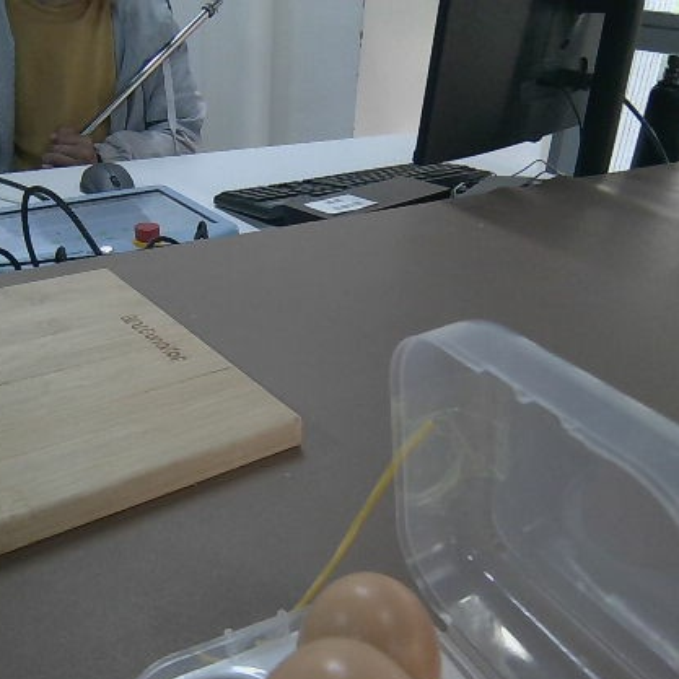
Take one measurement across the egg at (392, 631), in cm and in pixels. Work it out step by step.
True span ≈ 3.7 cm
Opposite edges: (316, 598), (438, 652)
Apparent span = √((438 − 316)² + (652 − 598)²) = 133 px
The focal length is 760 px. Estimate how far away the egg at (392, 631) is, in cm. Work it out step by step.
Distance from the camera = focal length × true span ÷ apparent span = 760 × 3.7 ÷ 133 = 21.1 cm
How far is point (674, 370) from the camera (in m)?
0.487
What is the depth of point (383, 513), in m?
0.347
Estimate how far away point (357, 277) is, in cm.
59.9
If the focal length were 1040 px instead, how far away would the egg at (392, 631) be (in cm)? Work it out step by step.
Distance from the camera = focal length × true span ÷ apparent span = 1040 × 3.7 ÷ 133 = 28.9 cm
